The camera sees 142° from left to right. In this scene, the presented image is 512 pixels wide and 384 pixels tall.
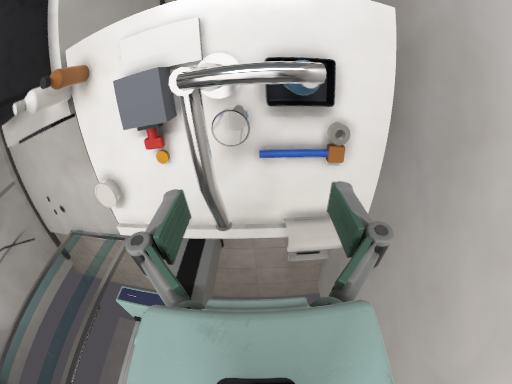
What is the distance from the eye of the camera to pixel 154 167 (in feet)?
1.70

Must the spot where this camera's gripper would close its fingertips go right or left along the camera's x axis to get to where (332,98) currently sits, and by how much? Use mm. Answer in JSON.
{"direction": "right", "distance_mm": 156}

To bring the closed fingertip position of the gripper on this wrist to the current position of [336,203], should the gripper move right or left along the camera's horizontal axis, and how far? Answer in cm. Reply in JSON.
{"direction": "right", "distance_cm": 4.8}

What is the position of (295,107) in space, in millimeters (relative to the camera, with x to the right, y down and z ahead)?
(88, -189, 431)

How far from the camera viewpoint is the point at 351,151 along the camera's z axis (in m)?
0.48

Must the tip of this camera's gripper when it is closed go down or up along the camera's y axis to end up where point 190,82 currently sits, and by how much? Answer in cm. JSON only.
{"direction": "up", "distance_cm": 12.2}

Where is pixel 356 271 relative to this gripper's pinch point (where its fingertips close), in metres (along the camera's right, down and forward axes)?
(0.039, 0.027, -0.064)

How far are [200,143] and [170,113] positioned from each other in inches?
8.42

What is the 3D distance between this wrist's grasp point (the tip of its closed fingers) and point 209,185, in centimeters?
18.1

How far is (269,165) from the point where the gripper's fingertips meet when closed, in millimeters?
385

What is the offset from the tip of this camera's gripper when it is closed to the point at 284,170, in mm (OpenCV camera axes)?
(71, -60, 383)

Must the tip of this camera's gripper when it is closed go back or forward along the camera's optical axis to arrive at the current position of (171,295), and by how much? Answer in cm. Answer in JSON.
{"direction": "back", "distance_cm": 6.4}

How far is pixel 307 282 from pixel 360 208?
8.209ft

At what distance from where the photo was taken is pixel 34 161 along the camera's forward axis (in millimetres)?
1345

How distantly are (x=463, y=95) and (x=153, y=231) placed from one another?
77.6 centimetres

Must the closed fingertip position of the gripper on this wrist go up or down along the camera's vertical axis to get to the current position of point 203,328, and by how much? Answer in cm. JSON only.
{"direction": "down", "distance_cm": 3.2}

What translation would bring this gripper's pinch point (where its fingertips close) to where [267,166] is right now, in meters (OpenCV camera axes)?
(0.028, -0.069, 0.378)

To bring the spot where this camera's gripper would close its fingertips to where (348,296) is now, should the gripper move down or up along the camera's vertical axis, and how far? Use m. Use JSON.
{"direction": "down", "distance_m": 0.037}

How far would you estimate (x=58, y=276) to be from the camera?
6.732ft

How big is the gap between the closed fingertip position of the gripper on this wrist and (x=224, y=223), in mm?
279
